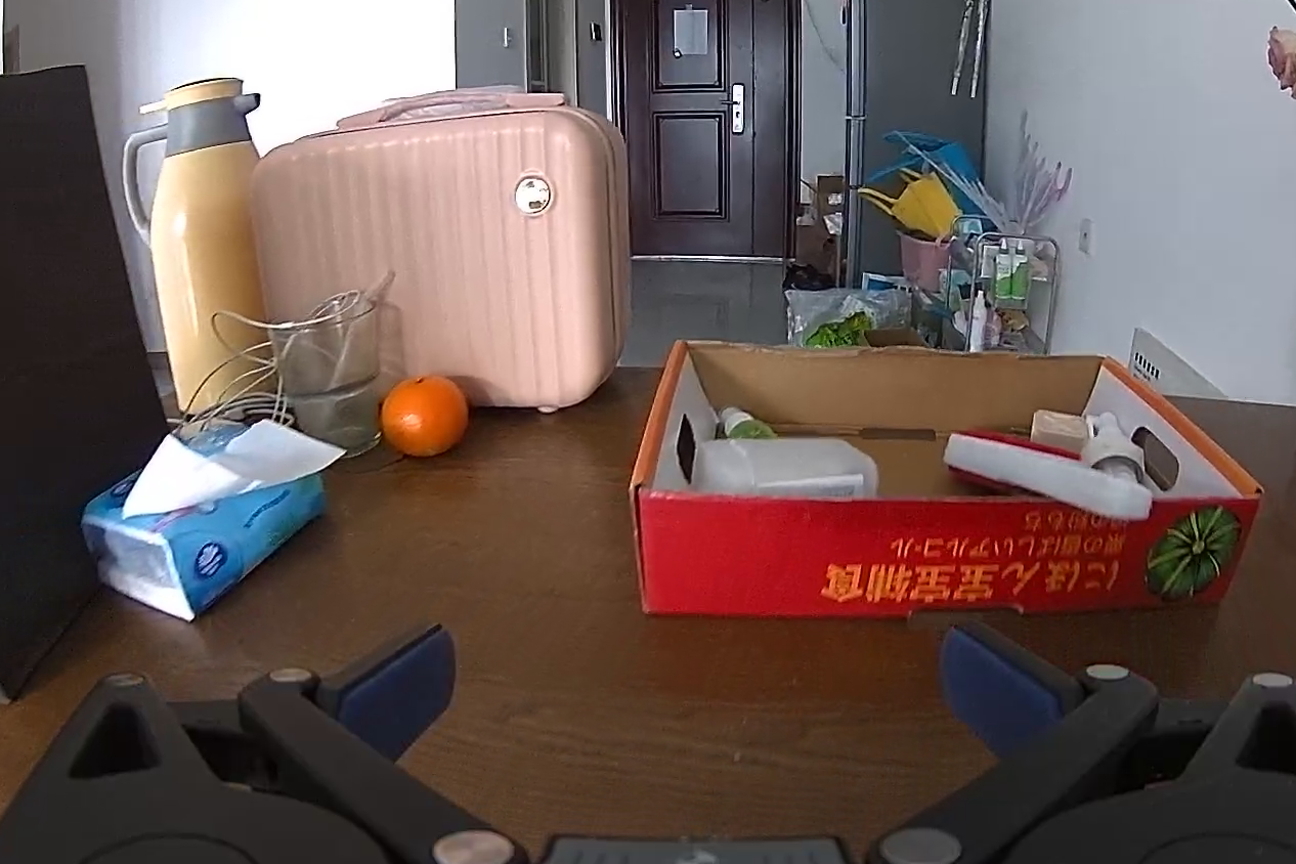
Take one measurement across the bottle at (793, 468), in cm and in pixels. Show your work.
True span ≈ 9.3 cm
Endpoints: (694, 468), (876, 468)
Span in the image = 876 - 694 = 182 px
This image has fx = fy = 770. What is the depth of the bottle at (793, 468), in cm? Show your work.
Distance = focal length * true span / span in the image = 770 * 9.3 / 182 = 39.3 cm
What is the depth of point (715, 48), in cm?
429.4
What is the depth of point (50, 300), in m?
0.332
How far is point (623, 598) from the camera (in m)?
0.386
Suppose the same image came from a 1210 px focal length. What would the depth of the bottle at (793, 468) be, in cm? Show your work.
Distance = focal length * true span / span in the image = 1210 * 9.3 / 182 = 61.8 cm
